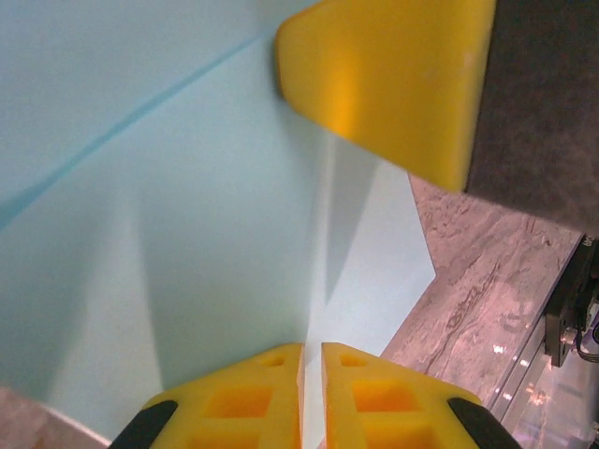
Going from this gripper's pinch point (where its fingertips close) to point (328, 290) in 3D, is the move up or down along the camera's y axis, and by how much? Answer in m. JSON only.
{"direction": "up", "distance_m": 0.017}

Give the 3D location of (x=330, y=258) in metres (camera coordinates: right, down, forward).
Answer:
(0.007, 0.009, 0.097)

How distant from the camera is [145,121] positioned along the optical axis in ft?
0.20

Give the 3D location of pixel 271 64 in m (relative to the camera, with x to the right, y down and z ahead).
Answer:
(-0.007, -0.033, 0.074)

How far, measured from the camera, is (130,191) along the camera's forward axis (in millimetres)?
61

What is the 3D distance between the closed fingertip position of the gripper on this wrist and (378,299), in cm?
3.4

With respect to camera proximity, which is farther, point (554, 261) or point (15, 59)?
point (554, 261)

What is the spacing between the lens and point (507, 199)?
0.06m

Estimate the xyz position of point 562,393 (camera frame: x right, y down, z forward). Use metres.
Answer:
(0.252, 0.164, 0.353)

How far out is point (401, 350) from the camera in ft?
0.43

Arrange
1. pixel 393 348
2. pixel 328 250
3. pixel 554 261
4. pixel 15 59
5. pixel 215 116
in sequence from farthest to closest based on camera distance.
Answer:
pixel 554 261
pixel 393 348
pixel 328 250
pixel 215 116
pixel 15 59

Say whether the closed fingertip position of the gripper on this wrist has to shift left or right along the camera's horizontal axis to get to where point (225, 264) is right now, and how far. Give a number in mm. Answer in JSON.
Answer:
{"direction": "left", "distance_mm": 18}

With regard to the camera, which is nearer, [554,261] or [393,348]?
[393,348]

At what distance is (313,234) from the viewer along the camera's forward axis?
0.09m

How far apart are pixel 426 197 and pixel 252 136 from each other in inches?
2.83

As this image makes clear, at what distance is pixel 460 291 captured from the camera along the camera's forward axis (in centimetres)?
15.5

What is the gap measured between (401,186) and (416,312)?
0.164 feet

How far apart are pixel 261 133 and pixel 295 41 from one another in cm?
1.9

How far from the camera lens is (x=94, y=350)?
2.43 inches

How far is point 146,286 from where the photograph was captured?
2.58 inches

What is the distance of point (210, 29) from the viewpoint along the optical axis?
2.54 inches

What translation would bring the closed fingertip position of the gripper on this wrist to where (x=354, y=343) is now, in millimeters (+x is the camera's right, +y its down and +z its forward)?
(14, 1, 18)

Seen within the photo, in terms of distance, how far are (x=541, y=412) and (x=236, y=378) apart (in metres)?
0.34

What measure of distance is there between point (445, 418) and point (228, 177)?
0.06 metres

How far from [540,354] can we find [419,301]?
8.11 inches

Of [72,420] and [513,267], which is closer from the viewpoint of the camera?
[72,420]

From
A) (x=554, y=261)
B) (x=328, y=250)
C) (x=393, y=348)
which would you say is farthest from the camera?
(x=554, y=261)
